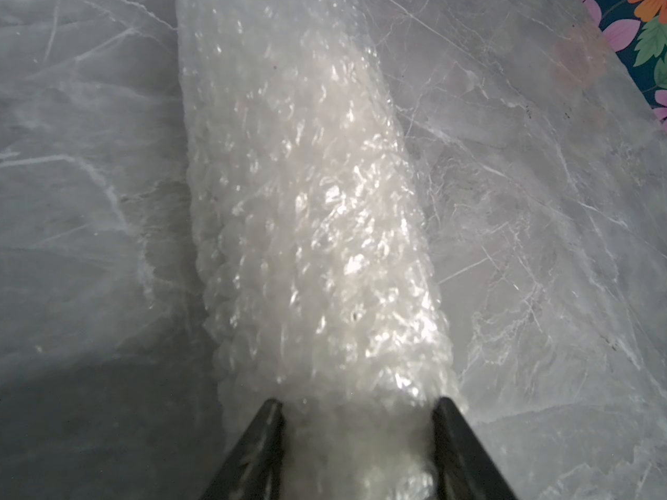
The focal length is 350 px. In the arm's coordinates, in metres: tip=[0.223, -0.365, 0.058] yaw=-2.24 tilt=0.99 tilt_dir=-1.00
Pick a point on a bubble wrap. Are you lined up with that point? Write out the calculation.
Bubble wrap: at (313, 173)
Spot straight below the gripper: (365, 415)
Offset right in the picture ≈ -0.022 m
Offset up in the picture ≈ 0.059 m
Picture right, in the arm's axes = (cos(yaw), sin(yaw)) = (cos(-2.24), sin(-2.24)) = (-0.620, -0.784)
Picture up, in the arm's axes = (-sin(yaw), cos(yaw)) = (0.784, -0.620)
Move = offset right × picture right + offset up × picture up = -0.022 × (-0.620, -0.784) + 0.059 × (0.784, -0.620) = (0.060, -0.019) m
Goal = tip + move = (0.223, -0.365) + (0.060, -0.019) = (0.283, -0.384) m
Length of the move = √(0.060² + (-0.019)²) = 0.063 m
Lined up (within 0.02 m)? 0.063 ≥ 0.02, so no
